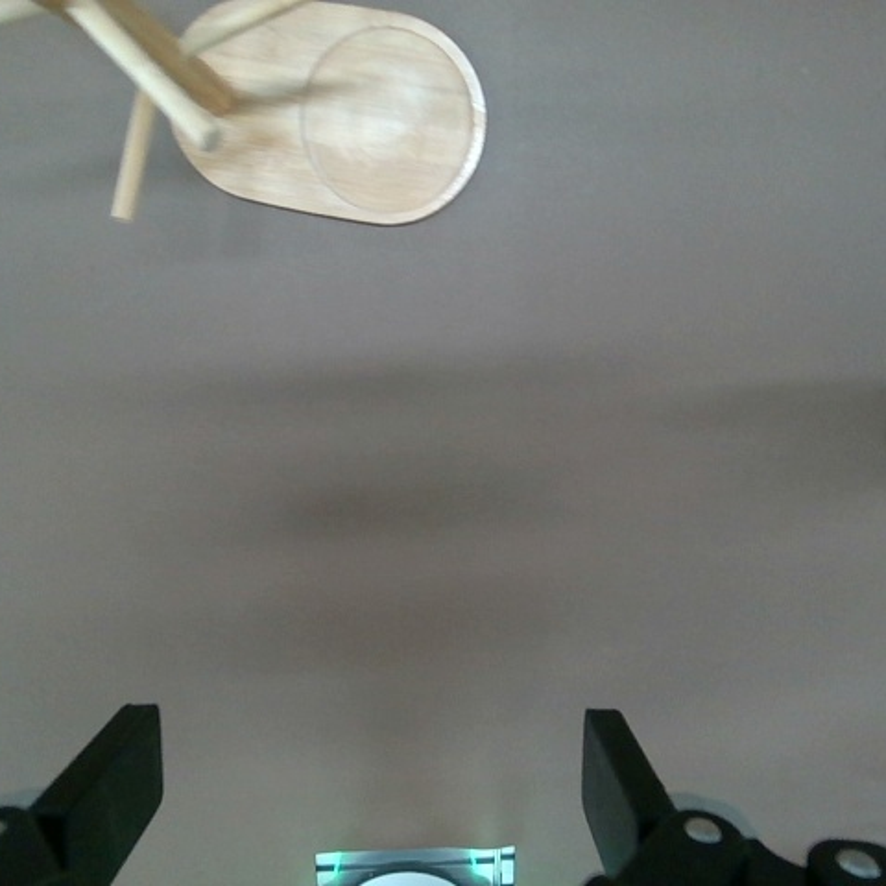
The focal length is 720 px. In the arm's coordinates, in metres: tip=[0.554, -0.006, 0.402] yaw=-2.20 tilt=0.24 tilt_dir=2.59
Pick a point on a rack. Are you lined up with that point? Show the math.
Rack: pixel (360, 120)
Going straight down, the gripper lands at: (396, 361)
Error right in the image ≈ -0.020 m
Error up in the image ≈ 0.171 m
Image right, in the arm's axes = (cos(yaw), sin(yaw)) = (cos(-2.20), sin(-2.20)) = (-0.589, -0.808)
Image up, in the arm's axes = (-sin(yaw), cos(yaw)) = (0.808, -0.589)
Move = error right × image right + error up × image up = -0.020 × (-0.589, -0.808) + 0.171 × (0.808, -0.589) = (0.150, -0.085) m
Target = tip + move = (0.554, -0.006) + (0.150, -0.085) = (0.704, -0.091) m
Length of the move = √(0.150² + (-0.085)²) = 0.172 m
Lined up (within 0.02 m)? 0.172 ≥ 0.02, so no
